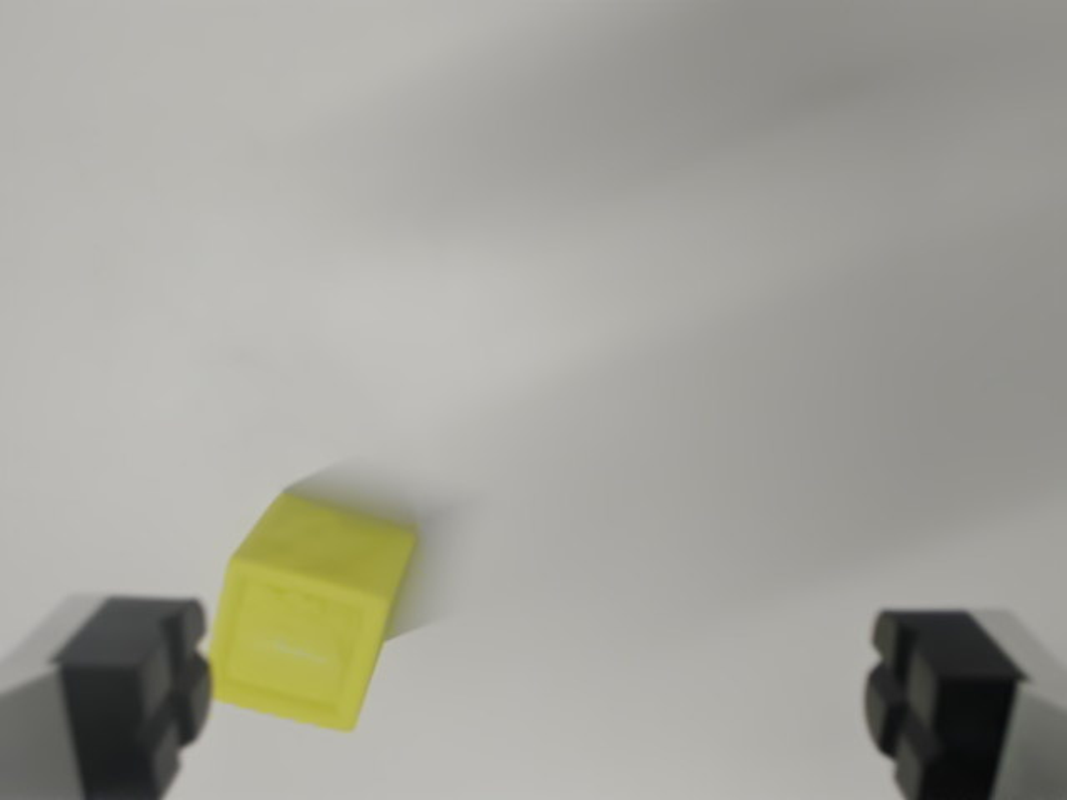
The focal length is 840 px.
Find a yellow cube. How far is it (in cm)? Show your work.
Position in the image: (317, 574)
Opposite edges: (280, 714), (333, 508)
Span in the image = sqrt((333 - 280)^2 + (714 - 508)^2) = 213 px
Real span ≈ 7.5 cm
Depth = focal length * real span / span in the image = 840 * 7.5 / 213 = 29.6 cm
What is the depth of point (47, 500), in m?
0.33
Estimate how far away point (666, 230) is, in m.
0.30
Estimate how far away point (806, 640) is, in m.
0.34
